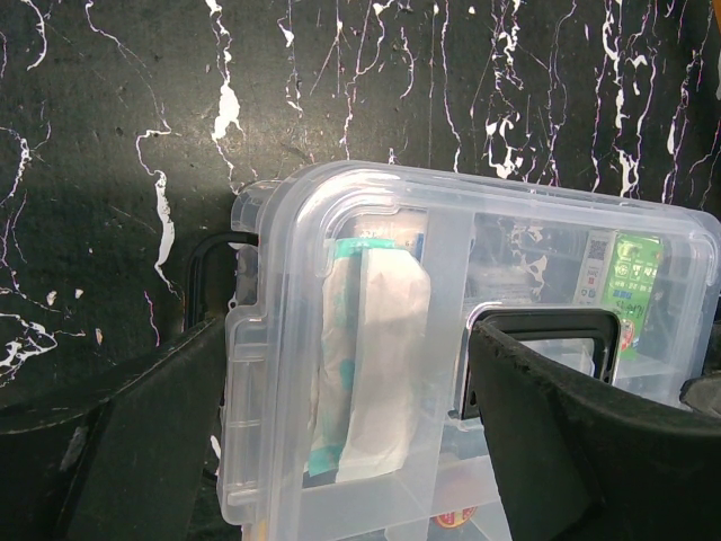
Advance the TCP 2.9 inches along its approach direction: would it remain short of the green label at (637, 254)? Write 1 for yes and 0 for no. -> 0
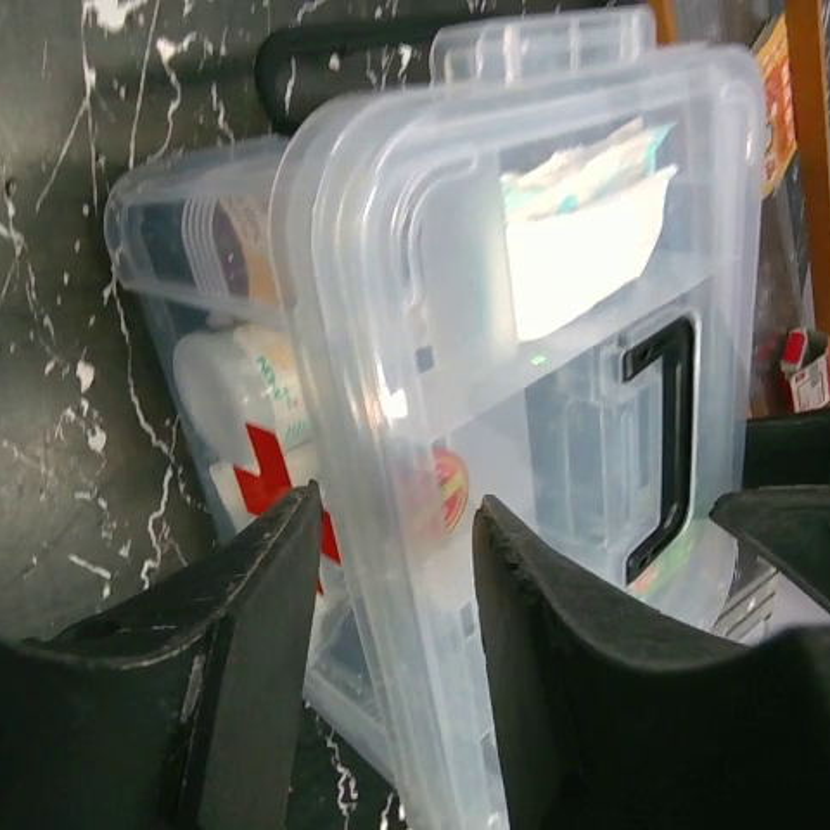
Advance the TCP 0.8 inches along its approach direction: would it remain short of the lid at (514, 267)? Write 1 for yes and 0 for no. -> 1
